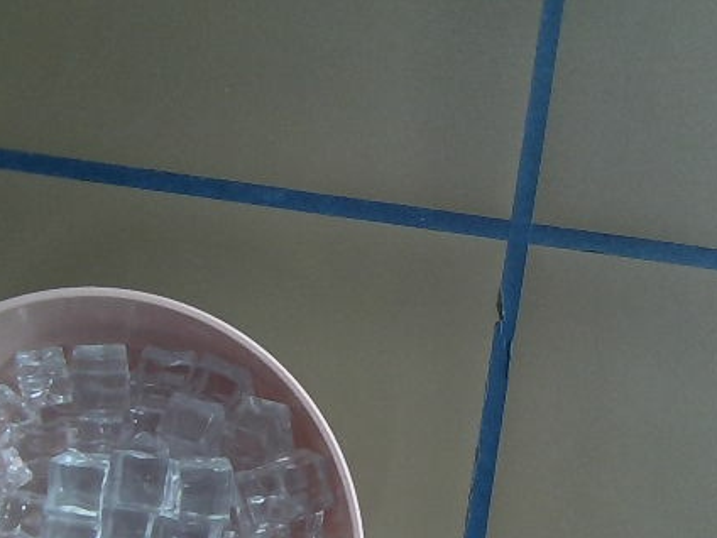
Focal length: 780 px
**Question:** need width of the ice at (x=43, y=376)
(in mm) A rough figure will do.
**Answer:** 21 mm

